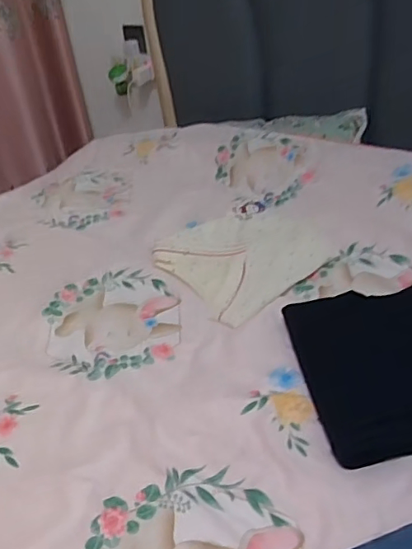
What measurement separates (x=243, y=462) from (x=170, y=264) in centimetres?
46.1

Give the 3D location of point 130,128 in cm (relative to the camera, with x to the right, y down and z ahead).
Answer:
(-26.4, -51.1, 190.5)

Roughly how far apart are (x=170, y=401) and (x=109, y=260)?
1.364ft

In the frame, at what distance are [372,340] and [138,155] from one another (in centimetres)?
87.7

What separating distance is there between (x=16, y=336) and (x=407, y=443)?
0.650m

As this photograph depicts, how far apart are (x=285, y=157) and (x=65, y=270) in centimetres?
56.8

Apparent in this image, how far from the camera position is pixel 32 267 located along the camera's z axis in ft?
3.602

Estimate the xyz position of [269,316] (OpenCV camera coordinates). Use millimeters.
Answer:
(107, 71, 906)

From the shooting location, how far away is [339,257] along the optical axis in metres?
1.014

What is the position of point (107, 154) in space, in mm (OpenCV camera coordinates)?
(-271, -329, 1494)

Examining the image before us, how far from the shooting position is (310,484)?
65.5cm

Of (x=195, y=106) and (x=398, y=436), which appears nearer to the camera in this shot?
(x=398, y=436)

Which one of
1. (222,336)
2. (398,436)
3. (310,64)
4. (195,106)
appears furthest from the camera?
(195,106)

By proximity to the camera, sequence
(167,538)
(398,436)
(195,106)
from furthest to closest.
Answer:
(195,106)
(398,436)
(167,538)

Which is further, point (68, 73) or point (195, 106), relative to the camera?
point (68, 73)

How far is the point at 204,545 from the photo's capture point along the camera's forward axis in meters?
0.594

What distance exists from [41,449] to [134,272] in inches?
16.28

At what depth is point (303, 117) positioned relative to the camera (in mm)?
1425

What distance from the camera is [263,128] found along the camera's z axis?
1394 mm

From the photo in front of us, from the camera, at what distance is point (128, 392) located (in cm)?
77.9

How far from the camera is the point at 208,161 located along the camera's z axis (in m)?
1.365

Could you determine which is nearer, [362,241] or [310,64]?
[362,241]

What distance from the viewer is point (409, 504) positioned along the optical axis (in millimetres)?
637
